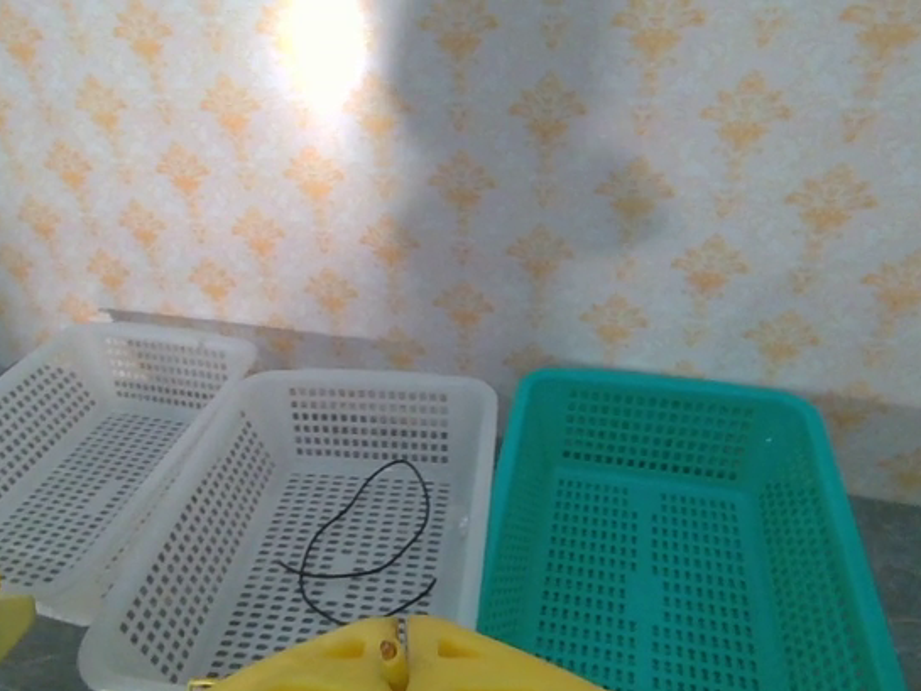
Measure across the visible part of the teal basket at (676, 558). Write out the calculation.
True span ≈ 25.7 cm
Opposite edges: (486, 560), (879, 604)
Apparent span = sqrt((879 - 486)^2 + (604 - 560)^2) = 395 px
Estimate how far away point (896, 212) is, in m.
0.483
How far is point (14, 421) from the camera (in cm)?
70.6
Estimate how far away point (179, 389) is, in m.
0.782
